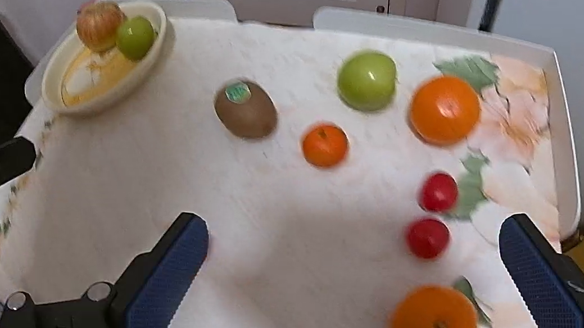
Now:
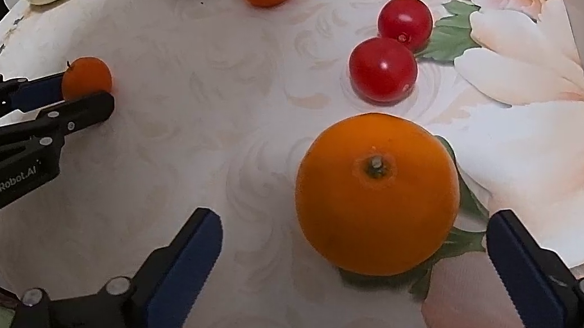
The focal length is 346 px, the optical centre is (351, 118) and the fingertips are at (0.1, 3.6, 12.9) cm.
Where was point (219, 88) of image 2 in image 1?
[305, 246]
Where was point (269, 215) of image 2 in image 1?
out of view
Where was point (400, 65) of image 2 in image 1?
[441, 241]
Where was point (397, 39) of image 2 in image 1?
[434, 211]
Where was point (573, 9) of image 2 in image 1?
[557, 151]
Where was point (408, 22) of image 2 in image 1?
[442, 199]
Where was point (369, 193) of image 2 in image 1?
out of view
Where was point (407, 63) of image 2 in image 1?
[444, 236]
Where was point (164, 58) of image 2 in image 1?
[248, 215]
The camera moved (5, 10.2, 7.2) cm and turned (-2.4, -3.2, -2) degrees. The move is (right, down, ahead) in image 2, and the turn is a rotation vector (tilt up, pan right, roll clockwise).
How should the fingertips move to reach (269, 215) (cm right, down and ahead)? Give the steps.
Same point in image 1: out of view, so can't triangulate
Estimated depth: about 13.8 cm
Right of the camera: about -3.4 cm
Down from the camera: about 4.1 cm
Offset = (right, down, depth) - fingertips = (-3.4, 4.1, 13.8) - (0.1, 3.6, 12.9) = (-3.5, 0.5, 0.9) cm
Would the fingertips close on that exact spot? maybe
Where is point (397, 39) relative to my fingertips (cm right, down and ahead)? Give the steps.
Same point in image 1: (434, 211)
Lens distortion: small
With the camera's turn undone = (434, 211) rotated by (2.4, 3.2, 2) degrees = (451, 200)
Parallax in y = 200 - 39 = 161 px
Pixels from centre = 200 - 118 = 82 px
Depth = (focal length * move down - pixels from centre * move ahead) / parallax = (346 * 10.2 - 82 * 7.2) / 161 = (3529.2 - 590.4) / 161 = 2938.8 / 161 = 18.3 cm
Right of the camera = (x - centre x) * depth / focal length = (397 - 351) * 18.3 / 346 = 2.4 cm
Down from the camera = (y - centre y) * depth / focal length = (39 - 118) * 18.3 / 346 = -4.2 cm
Offset = (right, down, depth) - fingertips = (2.4, -4.2, 18.3) - (0.1, 3.6, 12.9) = (2.3, -7.8, 5.4) cm
Would the fingertips close on that exact spot? no
